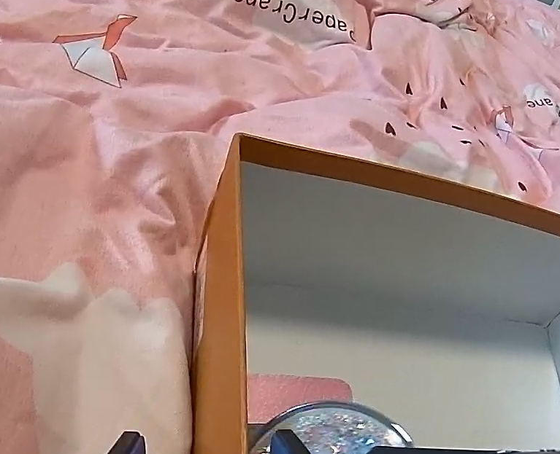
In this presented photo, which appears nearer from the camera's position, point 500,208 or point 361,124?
point 500,208

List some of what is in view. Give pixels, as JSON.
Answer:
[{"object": "round glittery silver compact", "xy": [319, 433]}, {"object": "orange box", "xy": [216, 294]}]

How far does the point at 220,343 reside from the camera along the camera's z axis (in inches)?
8.41

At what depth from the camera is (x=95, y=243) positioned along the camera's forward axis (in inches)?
11.28

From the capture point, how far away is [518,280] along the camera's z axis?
1.235 ft

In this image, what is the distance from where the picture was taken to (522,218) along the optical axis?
331mm

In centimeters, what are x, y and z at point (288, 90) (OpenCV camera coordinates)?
(1.0, -13.5, 52.9)

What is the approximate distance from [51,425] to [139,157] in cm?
19.3

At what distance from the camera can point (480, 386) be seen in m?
0.363

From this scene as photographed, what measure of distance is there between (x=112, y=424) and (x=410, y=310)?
239 millimetres

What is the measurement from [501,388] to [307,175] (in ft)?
0.719

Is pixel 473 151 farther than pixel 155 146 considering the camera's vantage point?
Yes

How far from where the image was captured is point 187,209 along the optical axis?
33.9 cm

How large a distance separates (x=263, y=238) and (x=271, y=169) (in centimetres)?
5.4

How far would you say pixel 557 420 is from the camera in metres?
0.363

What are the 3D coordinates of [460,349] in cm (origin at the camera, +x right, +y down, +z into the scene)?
(13.4, 8.6, 38.0)

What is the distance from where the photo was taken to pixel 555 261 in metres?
0.362

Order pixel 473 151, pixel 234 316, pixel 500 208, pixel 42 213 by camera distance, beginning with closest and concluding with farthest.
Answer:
pixel 234 316
pixel 42 213
pixel 500 208
pixel 473 151
